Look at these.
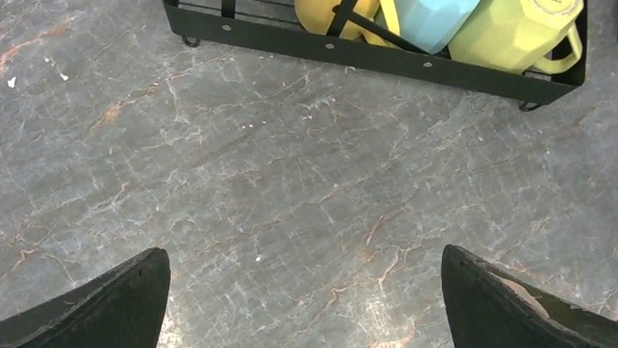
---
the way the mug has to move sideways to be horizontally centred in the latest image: left.
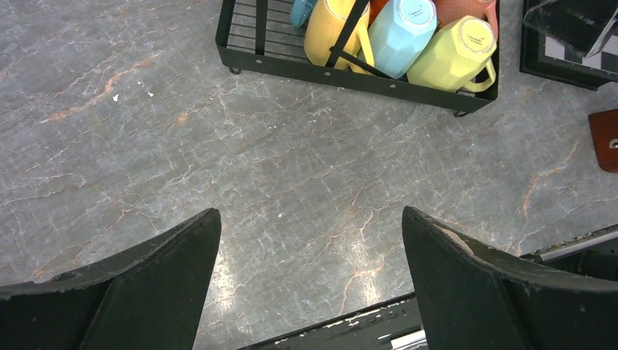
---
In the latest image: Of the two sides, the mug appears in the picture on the right.
